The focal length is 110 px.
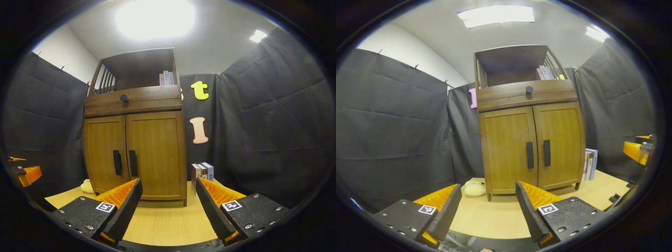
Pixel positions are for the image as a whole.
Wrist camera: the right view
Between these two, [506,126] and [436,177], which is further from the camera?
[436,177]

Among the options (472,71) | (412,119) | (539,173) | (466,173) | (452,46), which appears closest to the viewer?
(539,173)

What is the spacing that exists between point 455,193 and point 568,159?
23.36 inches

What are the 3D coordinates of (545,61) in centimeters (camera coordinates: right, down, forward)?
(39.1, -62.8, 78.5)

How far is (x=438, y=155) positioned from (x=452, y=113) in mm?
724

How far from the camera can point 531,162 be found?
530 millimetres

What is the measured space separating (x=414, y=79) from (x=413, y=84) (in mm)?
103

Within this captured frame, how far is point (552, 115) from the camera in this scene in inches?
21.98

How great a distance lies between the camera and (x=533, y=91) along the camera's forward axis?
1.925 feet

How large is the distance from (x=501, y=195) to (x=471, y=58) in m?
3.276

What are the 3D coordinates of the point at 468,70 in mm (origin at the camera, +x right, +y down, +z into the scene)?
(-985, -1909, 2867)

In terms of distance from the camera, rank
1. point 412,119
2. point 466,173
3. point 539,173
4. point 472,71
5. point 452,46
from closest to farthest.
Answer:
1. point 539,173
2. point 412,119
3. point 466,173
4. point 452,46
5. point 472,71

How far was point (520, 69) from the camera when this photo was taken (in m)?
1.001

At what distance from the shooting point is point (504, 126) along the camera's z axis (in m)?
0.584

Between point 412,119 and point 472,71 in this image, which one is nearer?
point 412,119

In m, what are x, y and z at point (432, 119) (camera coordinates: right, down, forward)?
(-0.866, -0.099, 1.163)

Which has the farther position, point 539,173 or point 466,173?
point 466,173

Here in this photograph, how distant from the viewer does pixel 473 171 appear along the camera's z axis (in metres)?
1.272

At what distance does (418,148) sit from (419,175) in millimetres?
325

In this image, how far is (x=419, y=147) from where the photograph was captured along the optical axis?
0.879 metres

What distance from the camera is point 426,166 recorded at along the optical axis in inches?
34.68

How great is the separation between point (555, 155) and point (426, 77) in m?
1.778

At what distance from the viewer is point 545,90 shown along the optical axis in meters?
0.577
